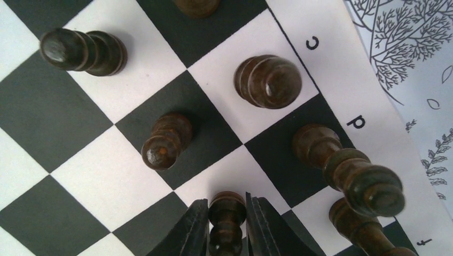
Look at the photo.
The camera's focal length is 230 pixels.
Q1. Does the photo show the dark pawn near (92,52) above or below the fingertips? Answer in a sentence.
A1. In the photo, the dark pawn near (92,52) is above the fingertips.

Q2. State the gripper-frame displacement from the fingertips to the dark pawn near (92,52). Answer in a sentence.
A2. The move is 0.041 m to the left, 0.064 m up and 0.004 m back.

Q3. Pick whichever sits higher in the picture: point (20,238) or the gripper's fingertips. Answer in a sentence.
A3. The gripper's fingertips are higher in the picture.

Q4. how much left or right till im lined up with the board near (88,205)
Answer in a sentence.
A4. That's 0.063 m to the left.

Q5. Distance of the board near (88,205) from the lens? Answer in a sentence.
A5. It's 0.101 m away.

